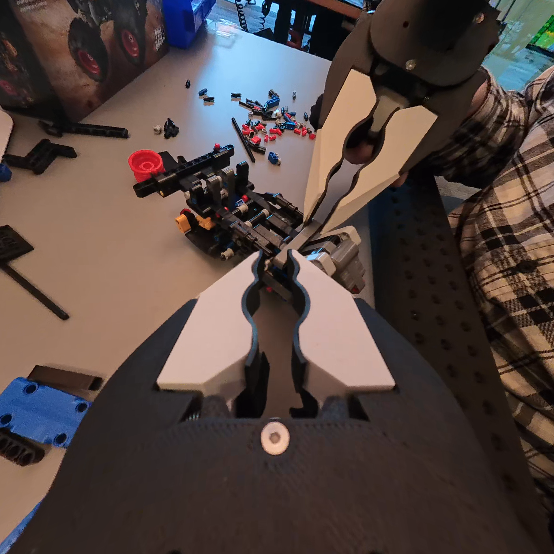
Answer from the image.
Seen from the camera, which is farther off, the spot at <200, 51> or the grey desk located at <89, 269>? spot at <200, 51>
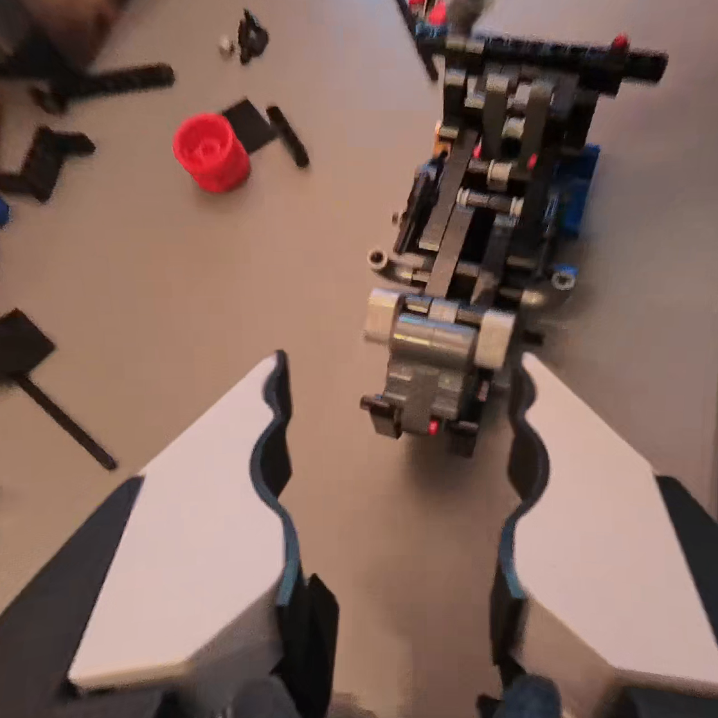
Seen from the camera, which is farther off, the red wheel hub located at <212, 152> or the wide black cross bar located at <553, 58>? red wheel hub
